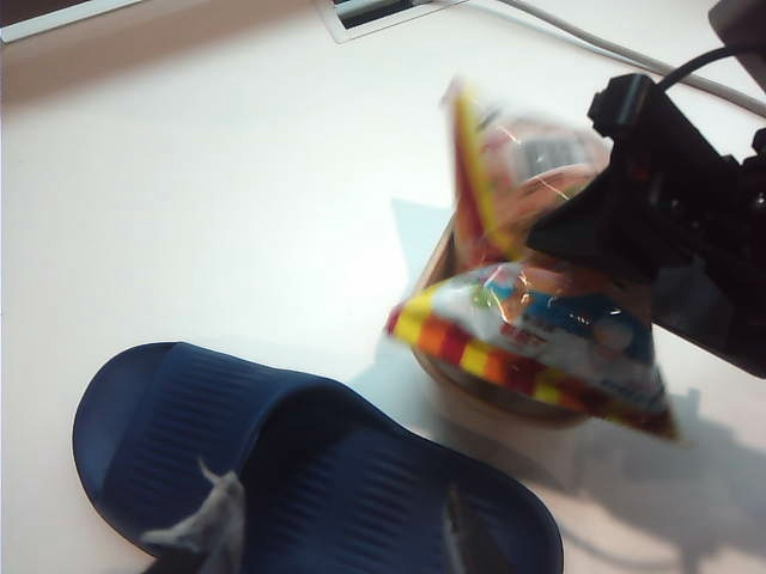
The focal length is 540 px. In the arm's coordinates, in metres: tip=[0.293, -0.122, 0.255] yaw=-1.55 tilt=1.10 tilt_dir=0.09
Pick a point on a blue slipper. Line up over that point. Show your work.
Blue slipper: at (301, 468)
Spot straight below the gripper: below the picture
Error right in the picture ~ -0.064 m
Error up in the picture ~ 0.060 m
Picture right, in the arm's axes = (cos(yaw), sin(yaw)) = (cos(-1.55), sin(-1.55)) = (0.021, -1.000)
Picture up, in the arm's axes = (-sin(yaw), cos(yaw)) = (1.000, 0.021)
Move = error right * picture right + error up * picture up = -0.064 * (0.021, -1.000) + 0.060 * (1.000, 0.021) = (0.059, 0.065) m
Target = tip + move = (0.293, -0.122) + (0.059, 0.065) = (0.352, -0.057) m
Distance to move = sqrt(0.059**2 + 0.065**2) = 0.088 m
Already lined up (within 0.02 m)? 0.088 >= 0.02, so no
